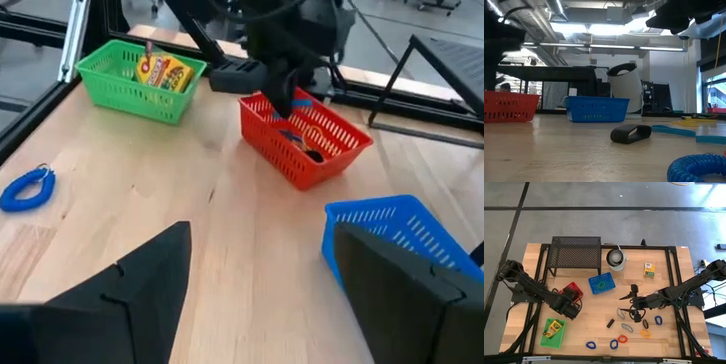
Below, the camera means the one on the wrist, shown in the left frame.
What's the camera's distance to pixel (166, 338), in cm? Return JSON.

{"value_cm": 8.1}

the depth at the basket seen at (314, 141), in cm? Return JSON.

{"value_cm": 48.1}

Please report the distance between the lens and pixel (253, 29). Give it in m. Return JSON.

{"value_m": 0.340}

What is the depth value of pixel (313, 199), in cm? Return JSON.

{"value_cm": 40.2}

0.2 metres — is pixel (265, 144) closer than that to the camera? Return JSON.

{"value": false}

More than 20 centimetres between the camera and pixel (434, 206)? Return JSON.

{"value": true}

